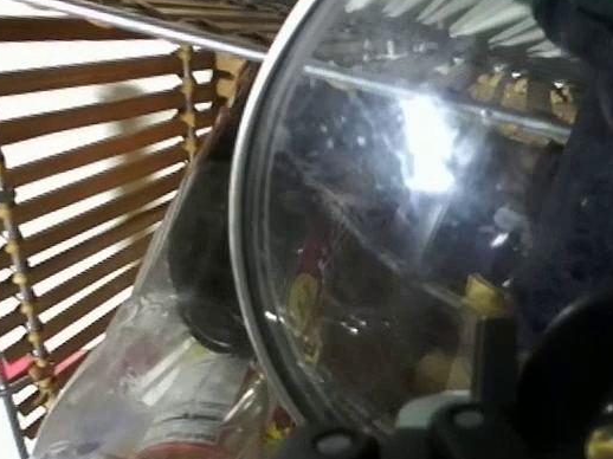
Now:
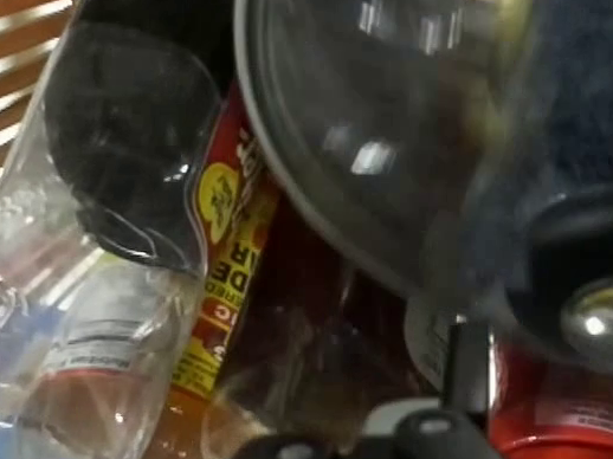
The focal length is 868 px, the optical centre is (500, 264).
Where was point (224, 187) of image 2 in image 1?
[307, 293]
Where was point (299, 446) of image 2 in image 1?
on the gripper
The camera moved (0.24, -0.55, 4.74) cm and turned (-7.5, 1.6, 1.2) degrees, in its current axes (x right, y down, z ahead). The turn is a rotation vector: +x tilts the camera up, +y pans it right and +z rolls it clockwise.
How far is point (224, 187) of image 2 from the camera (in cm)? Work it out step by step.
Same point in image 1: (307, 293)
Lens distortion: small
Without the rotation = (307, 293) rotated by (7.5, -1.6, -1.2) degrees = (280, 183)
Disparity in x = 280 - 224 = 56 px
Pixels from centre = 280 - 500 = -220 px
Depth = (focal length * move right - pixels from centre * move ahead) / disparity = (868 * 0.24 - (-220) * 4.74) / 56 = (208.32 - (-1042.8)) / 56 = 1251.12 / 56 = 22.3 cm
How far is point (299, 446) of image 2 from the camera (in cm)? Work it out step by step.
Same point in image 1: it moves with the camera, so can't triangulate
Estimated depth ~ 11.5 cm
